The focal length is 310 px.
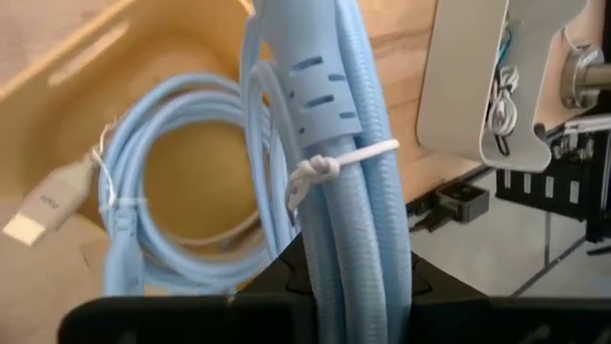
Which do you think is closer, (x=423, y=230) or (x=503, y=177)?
(x=423, y=230)

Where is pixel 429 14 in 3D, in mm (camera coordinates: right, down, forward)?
(128, -169, 323)

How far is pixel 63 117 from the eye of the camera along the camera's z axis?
0.189 metres

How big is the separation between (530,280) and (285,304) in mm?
3214

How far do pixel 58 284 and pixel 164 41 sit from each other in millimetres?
180

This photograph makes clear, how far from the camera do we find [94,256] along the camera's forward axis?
0.706 feet

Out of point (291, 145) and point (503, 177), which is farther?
point (503, 177)

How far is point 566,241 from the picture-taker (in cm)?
273.2

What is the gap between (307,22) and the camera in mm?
57

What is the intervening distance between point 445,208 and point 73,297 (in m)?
0.352

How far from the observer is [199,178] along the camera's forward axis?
0.780ft

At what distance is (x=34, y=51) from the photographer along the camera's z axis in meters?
0.180

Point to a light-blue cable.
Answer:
(348, 172)

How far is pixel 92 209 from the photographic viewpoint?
0.199 meters

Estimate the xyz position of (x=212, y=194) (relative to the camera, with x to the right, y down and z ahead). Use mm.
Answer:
(-76, 15, 244)

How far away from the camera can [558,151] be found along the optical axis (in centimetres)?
62.5

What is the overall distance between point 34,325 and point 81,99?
6.08 inches

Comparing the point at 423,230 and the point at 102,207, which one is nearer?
the point at 102,207
